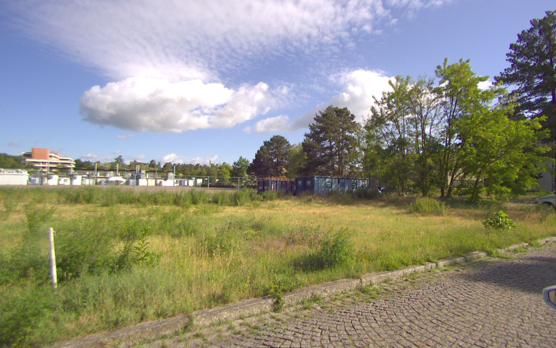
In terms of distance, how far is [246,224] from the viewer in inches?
377

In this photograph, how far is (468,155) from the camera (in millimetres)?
19602

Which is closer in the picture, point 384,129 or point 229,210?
point 229,210

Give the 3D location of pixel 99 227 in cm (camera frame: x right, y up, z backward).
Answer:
(-461, -126, -727)

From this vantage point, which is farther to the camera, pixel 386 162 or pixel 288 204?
pixel 386 162

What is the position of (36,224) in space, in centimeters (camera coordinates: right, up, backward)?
(-666, -126, -779)

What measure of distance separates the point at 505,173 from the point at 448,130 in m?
4.06

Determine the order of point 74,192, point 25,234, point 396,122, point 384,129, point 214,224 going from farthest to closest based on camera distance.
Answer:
point 396,122 > point 384,129 > point 74,192 > point 214,224 > point 25,234

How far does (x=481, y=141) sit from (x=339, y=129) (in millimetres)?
48567

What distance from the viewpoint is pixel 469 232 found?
25.4 feet

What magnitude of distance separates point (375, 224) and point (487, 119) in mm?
18036

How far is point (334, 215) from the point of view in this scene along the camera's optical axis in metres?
11.8

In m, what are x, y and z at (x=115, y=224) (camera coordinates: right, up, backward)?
(-3.87, -1.09, -6.70)

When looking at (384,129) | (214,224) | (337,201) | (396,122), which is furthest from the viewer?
(396,122)

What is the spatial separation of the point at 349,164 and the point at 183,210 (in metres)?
50.3

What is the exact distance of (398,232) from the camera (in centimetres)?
811

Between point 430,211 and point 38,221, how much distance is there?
1495cm

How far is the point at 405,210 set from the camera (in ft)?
47.1

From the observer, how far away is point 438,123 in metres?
23.7

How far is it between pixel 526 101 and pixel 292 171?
5315cm

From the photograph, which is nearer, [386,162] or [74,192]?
[74,192]

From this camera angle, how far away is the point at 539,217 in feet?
38.3

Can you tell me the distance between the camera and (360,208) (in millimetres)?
15296
